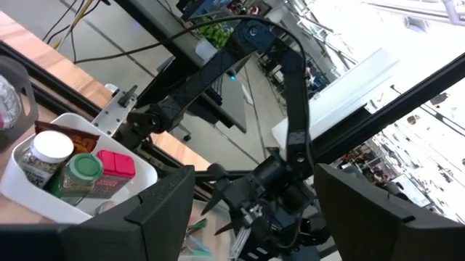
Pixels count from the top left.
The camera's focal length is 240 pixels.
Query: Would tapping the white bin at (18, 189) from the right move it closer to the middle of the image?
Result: No.
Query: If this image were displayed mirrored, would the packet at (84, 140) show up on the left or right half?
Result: Right.
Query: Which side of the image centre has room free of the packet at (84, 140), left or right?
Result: Right.
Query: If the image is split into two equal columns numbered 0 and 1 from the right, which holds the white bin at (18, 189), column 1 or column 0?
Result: Column 1.
